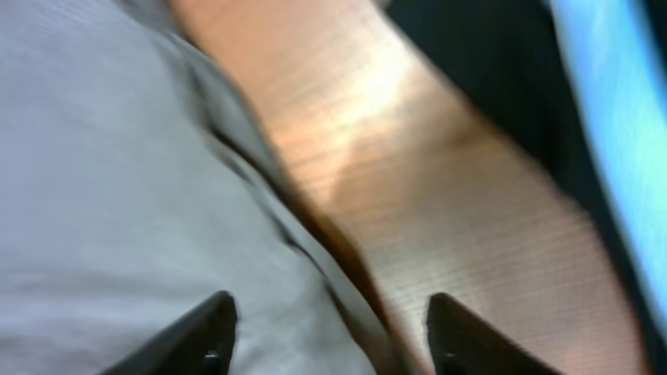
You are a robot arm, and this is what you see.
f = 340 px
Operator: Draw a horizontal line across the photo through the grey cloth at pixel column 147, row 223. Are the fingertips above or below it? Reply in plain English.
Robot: In the photo, the fingertips are below the grey cloth at pixel column 147, row 223.
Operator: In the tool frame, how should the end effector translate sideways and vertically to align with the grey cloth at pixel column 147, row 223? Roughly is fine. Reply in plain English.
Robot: To center the grey cloth at pixel column 147, row 223 on the tool axis, the gripper moves 0.10 m left and 0.03 m down.
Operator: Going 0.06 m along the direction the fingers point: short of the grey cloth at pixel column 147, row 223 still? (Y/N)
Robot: Y.
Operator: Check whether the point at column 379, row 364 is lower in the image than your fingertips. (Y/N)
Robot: Y.
